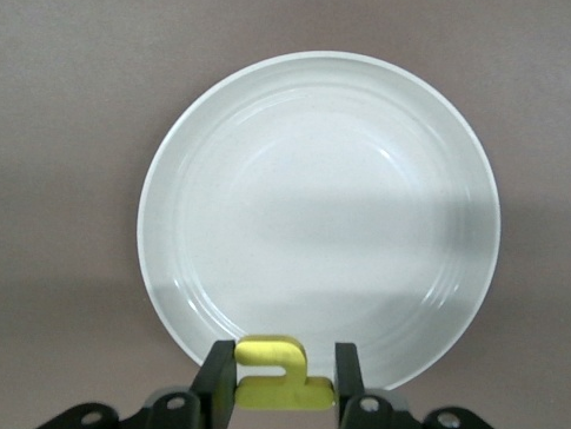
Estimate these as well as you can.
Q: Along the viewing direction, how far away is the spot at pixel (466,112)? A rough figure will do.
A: 262 mm.
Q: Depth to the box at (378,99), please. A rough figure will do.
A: I'd need a view that shows the box, and this one doesn't.
